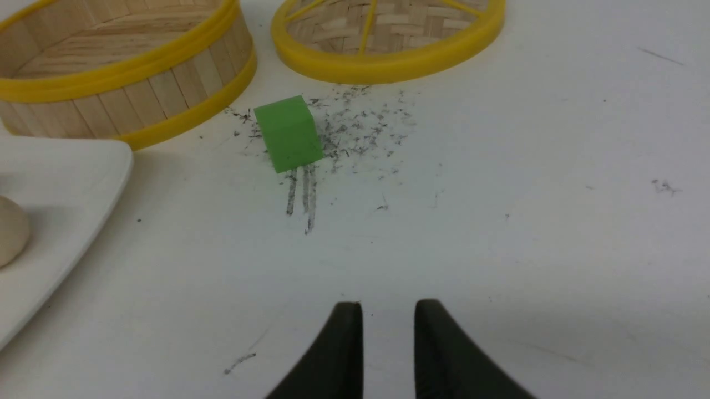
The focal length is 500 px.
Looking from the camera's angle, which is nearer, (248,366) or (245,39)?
(248,366)

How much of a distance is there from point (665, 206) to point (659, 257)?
0.130ft

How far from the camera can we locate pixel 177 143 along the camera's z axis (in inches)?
15.59

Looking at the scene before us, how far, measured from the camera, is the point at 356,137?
1.219ft

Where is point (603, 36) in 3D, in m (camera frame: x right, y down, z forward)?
(0.202, -0.146, 0.430)

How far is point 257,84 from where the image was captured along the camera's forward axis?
44.9 cm

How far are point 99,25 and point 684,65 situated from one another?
1.791ft

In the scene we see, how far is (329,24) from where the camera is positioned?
0.45 m

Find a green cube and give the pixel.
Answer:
(289,133)

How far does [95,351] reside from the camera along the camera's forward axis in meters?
0.27

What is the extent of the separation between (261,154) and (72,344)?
6.75 inches

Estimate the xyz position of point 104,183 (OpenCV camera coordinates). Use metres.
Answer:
(-0.179, -0.017, 0.347)

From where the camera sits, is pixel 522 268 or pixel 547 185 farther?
pixel 547 185

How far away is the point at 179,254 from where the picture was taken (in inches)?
12.10

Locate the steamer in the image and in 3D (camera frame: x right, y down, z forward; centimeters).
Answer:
(117, 67), at (-17.3, -9.9, 35.3)

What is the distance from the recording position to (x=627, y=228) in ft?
0.91

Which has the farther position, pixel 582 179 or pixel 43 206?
pixel 43 206

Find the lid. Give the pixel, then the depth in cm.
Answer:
(388, 34), 42.9 cm

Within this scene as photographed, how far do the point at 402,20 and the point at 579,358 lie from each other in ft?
1.04

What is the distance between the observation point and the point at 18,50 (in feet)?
1.49
